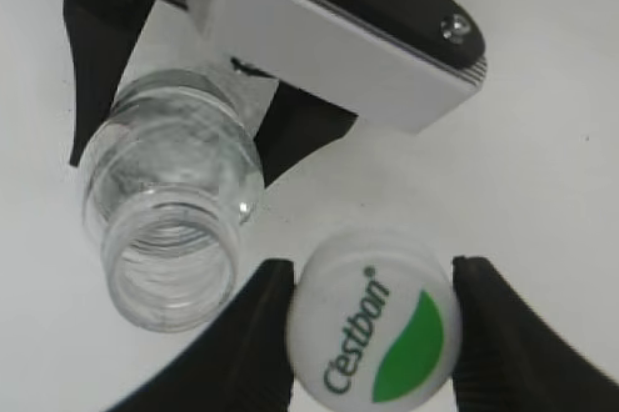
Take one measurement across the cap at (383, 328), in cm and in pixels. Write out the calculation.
Physical span ≈ 2.8 cm
Edges: (293, 300), (458, 352)
Span in pixels = sqrt((458 - 293)^2 + (352 - 300)^2) = 173 px
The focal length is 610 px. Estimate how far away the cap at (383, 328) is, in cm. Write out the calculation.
Distance = focal length * physical span / span in pixels = 610 * 2.8 / 173 = 9.9 cm
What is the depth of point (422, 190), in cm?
33.4
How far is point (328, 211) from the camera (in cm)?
32.1
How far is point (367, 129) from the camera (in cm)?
31.8
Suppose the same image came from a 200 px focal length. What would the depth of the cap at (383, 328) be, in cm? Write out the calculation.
Distance = focal length * physical span / span in pixels = 200 * 2.8 / 173 = 3.2 cm
